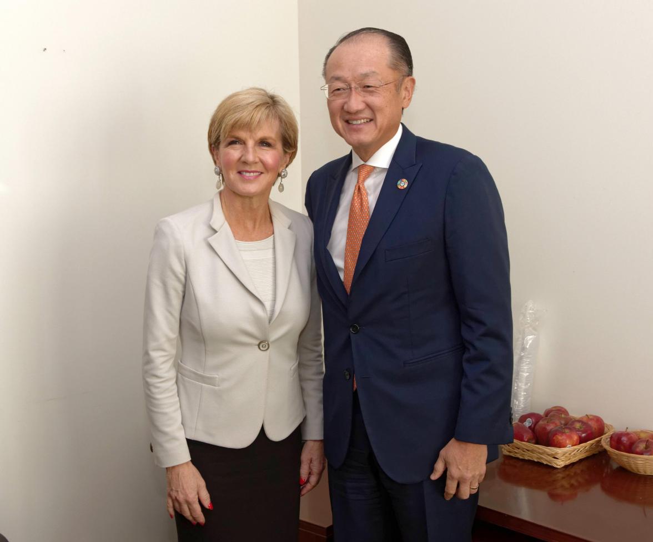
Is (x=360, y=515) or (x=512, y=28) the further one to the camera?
(x=512, y=28)

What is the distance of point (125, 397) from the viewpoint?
7.75 feet

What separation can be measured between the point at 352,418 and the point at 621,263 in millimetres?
1067

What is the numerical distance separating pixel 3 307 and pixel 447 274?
1248 mm

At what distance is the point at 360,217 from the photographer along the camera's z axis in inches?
66.8

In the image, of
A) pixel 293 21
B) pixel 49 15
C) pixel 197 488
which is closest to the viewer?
pixel 197 488

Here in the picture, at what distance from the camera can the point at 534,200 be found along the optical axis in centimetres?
240

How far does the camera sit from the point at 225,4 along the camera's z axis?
267 centimetres

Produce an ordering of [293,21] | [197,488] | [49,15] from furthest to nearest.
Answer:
[293,21] → [49,15] → [197,488]

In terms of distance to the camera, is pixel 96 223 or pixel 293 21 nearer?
pixel 96 223

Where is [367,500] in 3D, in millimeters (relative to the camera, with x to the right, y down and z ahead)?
(101, 562, 1759)

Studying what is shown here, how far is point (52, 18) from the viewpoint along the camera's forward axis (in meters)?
2.09

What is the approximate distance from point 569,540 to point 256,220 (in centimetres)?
112

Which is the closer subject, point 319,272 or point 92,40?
point 319,272

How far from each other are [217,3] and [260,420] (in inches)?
63.8

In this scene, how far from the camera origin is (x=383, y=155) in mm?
1736

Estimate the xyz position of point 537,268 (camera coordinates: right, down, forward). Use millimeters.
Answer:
(713, -8, 2426)

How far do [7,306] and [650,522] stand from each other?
181 centimetres

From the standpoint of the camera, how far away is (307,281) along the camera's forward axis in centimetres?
187

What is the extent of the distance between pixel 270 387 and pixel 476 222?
25.6 inches

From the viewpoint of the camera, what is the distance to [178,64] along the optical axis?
8.18 ft

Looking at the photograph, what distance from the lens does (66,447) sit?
86.4 inches

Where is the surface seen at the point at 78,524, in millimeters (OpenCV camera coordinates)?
(-772, 788, 2234)
